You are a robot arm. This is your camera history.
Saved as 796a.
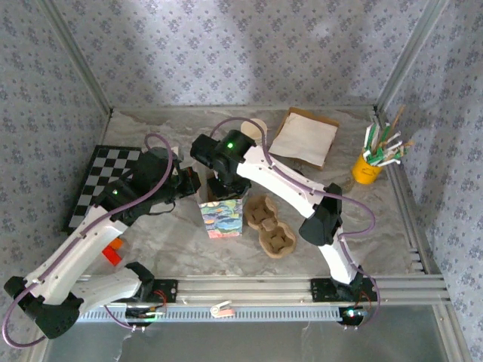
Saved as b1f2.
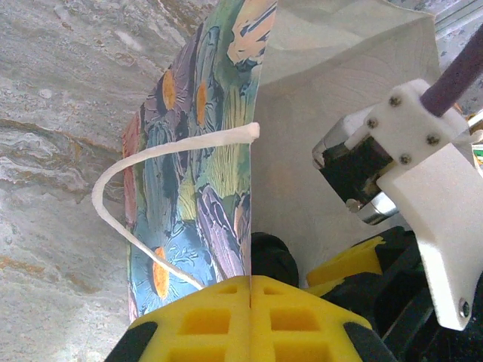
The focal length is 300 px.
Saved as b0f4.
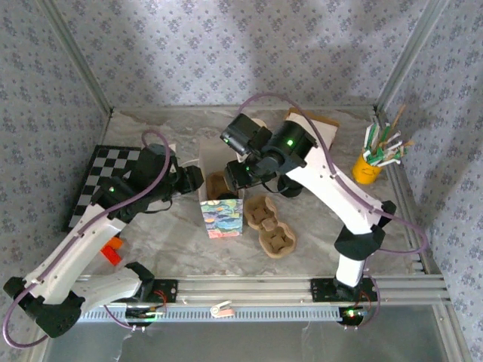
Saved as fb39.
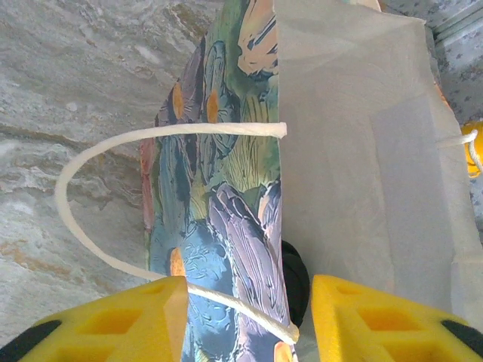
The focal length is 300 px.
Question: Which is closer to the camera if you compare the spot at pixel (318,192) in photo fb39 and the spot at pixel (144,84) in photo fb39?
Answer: The spot at pixel (318,192) in photo fb39

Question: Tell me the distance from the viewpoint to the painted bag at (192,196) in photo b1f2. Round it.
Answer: 14 centimeters

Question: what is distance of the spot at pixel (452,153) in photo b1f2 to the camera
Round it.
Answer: 11 centimeters

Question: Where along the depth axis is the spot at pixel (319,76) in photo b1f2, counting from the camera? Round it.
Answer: 22 centimeters

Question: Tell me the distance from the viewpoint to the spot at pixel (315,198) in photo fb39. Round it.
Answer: 26 centimeters

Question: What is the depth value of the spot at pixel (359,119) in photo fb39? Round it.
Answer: 22 centimeters

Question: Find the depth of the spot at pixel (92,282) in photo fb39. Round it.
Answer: 30 centimeters

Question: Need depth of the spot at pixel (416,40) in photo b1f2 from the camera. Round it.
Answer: 16 centimeters

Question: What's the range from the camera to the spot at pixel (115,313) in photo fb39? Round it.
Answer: 7 centimeters

